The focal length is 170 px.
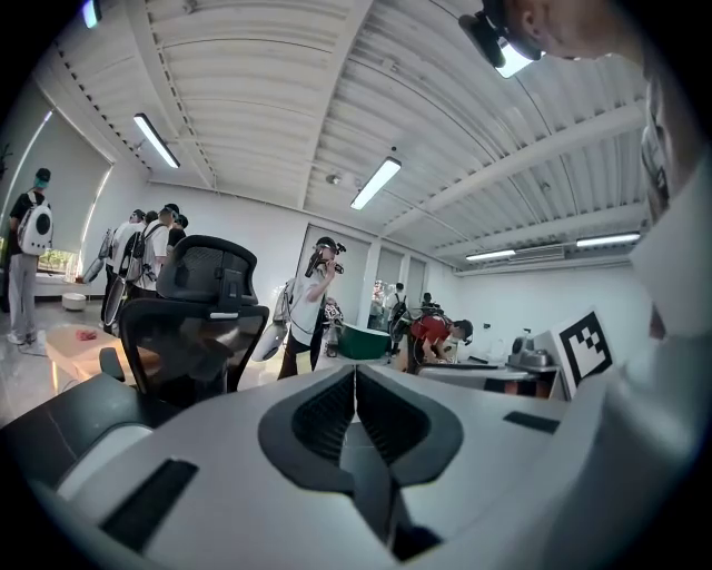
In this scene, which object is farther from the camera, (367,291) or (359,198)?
(367,291)

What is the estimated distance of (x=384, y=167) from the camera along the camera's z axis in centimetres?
156.9

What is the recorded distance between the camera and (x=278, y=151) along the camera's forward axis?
184.6cm

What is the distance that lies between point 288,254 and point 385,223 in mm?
2134

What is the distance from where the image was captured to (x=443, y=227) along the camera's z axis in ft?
10.257

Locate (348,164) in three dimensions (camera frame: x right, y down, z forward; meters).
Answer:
(-0.102, -1.626, 1.982)

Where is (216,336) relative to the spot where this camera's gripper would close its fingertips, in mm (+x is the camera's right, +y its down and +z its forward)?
(-436, 107, 304)

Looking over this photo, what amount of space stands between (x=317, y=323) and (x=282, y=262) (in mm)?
2260

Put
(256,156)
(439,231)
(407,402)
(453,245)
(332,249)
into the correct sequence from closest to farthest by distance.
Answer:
(407,402) < (332,249) < (256,156) < (439,231) < (453,245)

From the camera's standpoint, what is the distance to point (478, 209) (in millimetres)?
2262

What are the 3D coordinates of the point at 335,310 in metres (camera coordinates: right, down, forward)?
(-0.179, 0.220, 1.416)

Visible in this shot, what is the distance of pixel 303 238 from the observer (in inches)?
130.34

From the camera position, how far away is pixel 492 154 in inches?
49.26

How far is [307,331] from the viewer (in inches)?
48.85

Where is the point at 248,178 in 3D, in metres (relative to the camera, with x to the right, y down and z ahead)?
(-1.954, -1.924, 2.444)

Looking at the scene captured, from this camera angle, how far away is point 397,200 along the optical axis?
2636mm

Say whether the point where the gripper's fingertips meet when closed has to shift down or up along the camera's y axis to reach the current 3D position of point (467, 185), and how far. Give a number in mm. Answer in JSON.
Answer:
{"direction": "up", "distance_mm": 1318}

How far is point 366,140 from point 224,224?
2.914 meters

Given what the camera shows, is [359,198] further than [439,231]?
No

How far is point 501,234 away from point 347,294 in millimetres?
3484

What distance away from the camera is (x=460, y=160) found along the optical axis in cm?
151.4

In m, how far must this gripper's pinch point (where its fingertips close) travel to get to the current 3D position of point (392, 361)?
3.415

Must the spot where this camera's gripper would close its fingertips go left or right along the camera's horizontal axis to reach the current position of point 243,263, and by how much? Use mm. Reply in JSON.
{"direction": "left", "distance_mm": 383}

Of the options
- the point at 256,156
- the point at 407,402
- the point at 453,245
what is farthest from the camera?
the point at 453,245

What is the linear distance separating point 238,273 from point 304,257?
121.69 inches

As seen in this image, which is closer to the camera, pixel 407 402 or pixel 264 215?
pixel 407 402

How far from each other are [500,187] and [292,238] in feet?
11.857
